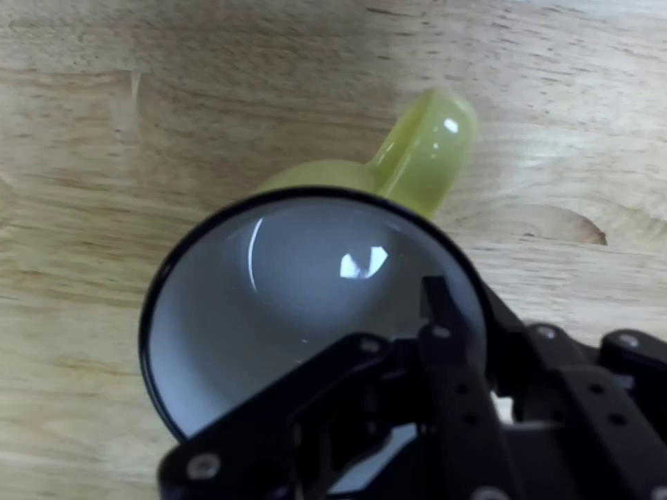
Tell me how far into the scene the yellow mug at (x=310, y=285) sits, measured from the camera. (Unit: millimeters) approximately 196 millimeters
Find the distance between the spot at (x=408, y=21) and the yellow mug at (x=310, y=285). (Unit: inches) approximately 4.9 inches
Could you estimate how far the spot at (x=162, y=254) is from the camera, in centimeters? approximately 24.9 centimeters
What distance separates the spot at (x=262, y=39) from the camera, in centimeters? approximately 22.7 centimeters
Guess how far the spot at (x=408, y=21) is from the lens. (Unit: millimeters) approximately 222 millimeters
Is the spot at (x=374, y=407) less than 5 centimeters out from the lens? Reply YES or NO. NO
